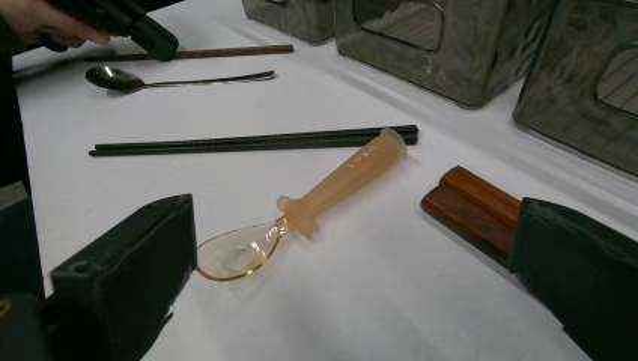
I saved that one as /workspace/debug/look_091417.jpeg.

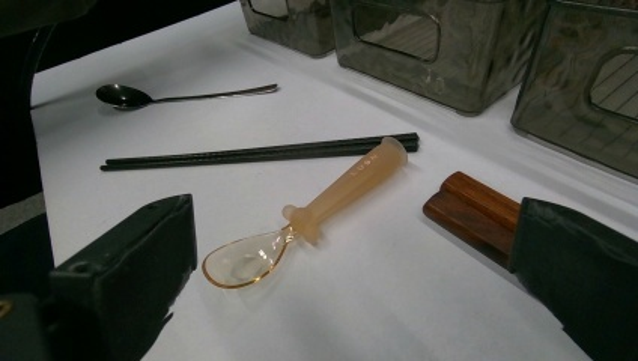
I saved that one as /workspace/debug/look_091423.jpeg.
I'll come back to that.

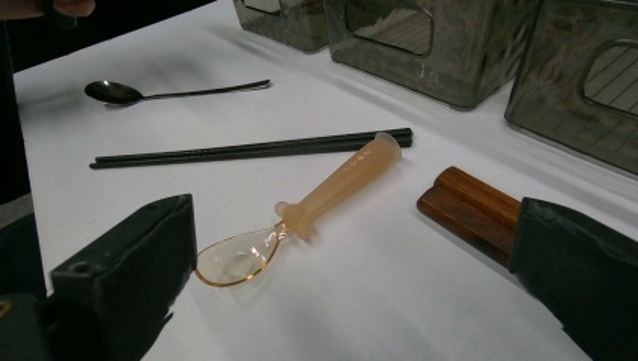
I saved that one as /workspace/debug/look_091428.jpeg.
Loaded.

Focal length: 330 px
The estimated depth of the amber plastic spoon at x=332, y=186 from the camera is 18.3 cm.
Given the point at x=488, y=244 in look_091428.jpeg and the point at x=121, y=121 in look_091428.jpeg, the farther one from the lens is the point at x=121, y=121 in look_091428.jpeg.
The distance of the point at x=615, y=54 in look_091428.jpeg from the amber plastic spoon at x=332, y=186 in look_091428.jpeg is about 14.3 cm.
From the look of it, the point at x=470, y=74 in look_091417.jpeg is 20.6 cm from the camera.
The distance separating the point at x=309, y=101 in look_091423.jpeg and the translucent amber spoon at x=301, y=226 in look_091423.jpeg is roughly 13.5 cm.
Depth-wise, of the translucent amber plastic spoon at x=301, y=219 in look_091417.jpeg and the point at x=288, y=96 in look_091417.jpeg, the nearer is the translucent amber plastic spoon at x=301, y=219 in look_091417.jpeg.
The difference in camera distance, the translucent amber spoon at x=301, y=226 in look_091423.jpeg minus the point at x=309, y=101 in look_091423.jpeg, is -10.0 cm.
